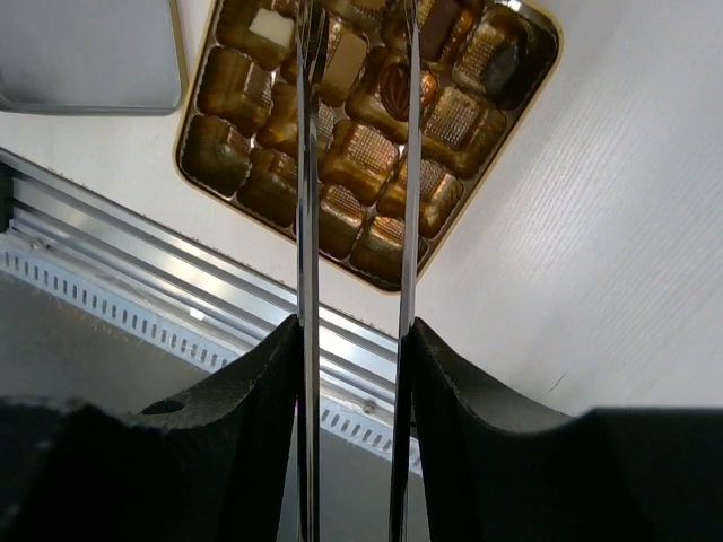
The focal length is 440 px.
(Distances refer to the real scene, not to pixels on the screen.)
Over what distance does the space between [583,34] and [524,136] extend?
0.208 feet

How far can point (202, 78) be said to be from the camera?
0.263 m

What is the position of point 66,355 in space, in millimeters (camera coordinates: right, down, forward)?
(-321, 92, 474)

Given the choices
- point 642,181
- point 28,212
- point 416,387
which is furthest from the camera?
point 28,212

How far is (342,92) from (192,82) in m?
0.090

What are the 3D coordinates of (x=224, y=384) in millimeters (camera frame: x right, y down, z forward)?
(-27, 22, 86)

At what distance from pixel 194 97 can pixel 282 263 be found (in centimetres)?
14.5

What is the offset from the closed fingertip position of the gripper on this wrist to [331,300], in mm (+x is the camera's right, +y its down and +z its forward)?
(-24, 7, 223)

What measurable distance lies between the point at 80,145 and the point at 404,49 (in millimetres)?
284

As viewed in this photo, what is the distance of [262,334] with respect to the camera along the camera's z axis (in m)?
0.403

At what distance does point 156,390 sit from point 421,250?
1.125ft

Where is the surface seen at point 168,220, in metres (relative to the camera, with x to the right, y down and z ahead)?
(-0.165, -0.042, 0.375)

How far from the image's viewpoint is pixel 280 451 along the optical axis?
97 millimetres

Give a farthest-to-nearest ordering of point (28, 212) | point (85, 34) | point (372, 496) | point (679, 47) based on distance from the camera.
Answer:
1. point (372, 496)
2. point (28, 212)
3. point (85, 34)
4. point (679, 47)

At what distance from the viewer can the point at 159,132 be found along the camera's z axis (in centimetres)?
34.3

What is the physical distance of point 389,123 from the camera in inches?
10.62

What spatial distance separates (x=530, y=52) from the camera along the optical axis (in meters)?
0.237

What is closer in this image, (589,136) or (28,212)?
(589,136)

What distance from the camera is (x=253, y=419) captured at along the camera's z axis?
2.91 inches

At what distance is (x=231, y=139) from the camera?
0.308 metres

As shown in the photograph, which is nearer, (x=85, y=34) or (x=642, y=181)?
(x=642, y=181)

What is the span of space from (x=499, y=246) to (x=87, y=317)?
40.3 cm

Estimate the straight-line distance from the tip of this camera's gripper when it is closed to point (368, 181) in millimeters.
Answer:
152

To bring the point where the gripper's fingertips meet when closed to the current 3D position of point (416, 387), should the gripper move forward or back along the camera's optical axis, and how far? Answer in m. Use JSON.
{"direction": "back", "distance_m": 0.035}

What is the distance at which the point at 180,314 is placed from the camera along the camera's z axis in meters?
0.415

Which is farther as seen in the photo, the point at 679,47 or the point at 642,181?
the point at 642,181

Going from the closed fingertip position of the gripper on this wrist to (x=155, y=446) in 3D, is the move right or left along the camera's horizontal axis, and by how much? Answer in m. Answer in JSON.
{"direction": "left", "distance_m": 0.019}
